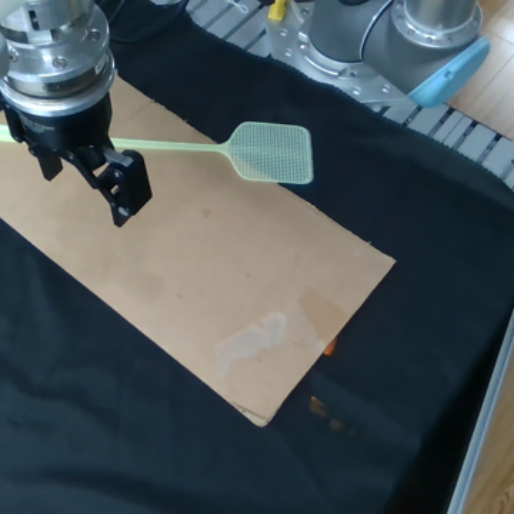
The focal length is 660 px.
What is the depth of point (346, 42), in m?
0.946
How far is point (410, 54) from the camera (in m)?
0.858
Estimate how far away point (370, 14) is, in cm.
89.9
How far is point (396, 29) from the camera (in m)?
0.856
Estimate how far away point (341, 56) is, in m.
0.982
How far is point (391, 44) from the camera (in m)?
0.882
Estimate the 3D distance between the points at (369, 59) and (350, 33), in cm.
4.4
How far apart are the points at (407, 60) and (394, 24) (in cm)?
4.9
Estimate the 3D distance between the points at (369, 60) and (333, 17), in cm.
7.9
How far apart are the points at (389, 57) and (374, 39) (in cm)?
3.3
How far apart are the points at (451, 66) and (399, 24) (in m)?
0.086
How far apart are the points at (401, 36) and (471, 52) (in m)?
0.090
